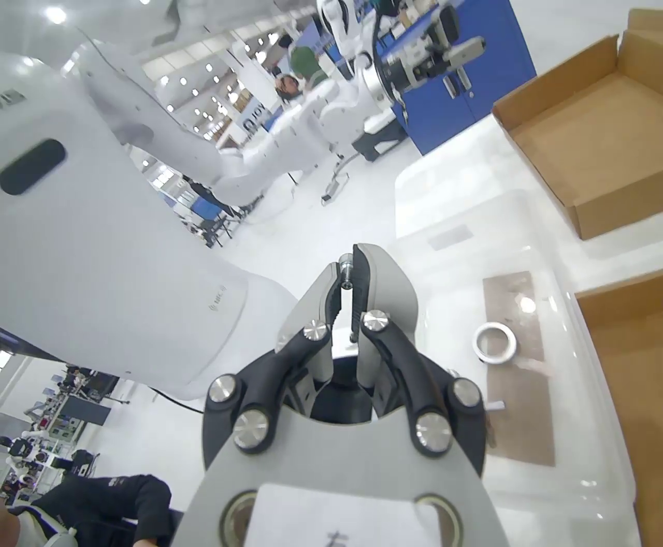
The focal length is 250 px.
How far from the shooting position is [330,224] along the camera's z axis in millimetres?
2376

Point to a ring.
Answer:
(494,343)

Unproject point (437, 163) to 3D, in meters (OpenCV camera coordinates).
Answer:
(0.226, -0.235, 0.590)

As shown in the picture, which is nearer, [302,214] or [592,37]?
[592,37]

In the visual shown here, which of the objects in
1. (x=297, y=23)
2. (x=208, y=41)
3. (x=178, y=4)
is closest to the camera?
(x=178, y=4)

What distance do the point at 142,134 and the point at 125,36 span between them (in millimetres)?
5544

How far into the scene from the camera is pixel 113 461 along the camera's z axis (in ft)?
7.894

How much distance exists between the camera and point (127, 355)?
27.9cm

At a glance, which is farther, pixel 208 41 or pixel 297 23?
pixel 297 23

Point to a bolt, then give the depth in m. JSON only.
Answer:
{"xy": [346, 274], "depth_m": 0.127}

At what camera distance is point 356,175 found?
8.546 feet

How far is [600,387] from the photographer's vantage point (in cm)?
16.8

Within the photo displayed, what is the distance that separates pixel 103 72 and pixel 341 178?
2634 millimetres

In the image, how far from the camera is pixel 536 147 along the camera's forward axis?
42.1 cm

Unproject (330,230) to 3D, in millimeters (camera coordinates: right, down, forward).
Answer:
(-100, -299, 2319)

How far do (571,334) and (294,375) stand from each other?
12.67 inches

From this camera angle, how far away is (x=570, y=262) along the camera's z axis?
29.8 cm

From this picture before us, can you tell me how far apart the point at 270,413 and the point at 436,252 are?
1.256 ft

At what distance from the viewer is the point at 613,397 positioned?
0.672 ft
